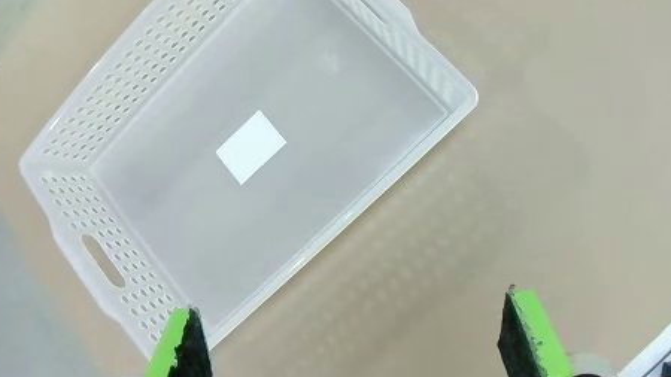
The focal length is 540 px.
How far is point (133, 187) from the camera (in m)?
0.439
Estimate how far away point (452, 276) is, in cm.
37.9
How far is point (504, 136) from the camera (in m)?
0.378
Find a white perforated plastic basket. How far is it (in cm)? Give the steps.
Location: (273, 90)
Opposite edges: (128, 27), (331, 239)
Size in the image = sqrt((331 - 128)**2 + (239 - 27)**2) = 294 px
Real size ~ 21.2 cm
Distance = focal length * real size / size in the image = 540 * 21.2 / 294 = 38.9 cm
